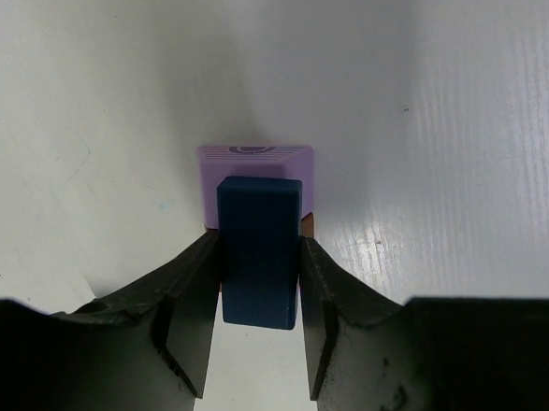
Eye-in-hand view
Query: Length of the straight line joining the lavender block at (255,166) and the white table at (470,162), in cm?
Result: roughly 8.8 centimetres
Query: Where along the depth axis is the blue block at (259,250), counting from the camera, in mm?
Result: Roughly 136 millimetres from the viewpoint.
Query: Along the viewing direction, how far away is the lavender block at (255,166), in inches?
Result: 5.5 inches.
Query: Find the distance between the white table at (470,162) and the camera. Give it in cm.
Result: Roughly 14.9 centimetres.
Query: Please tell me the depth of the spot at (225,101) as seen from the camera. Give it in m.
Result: Roughly 0.155 metres from the viewpoint.
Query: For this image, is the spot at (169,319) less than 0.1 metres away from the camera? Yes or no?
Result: yes
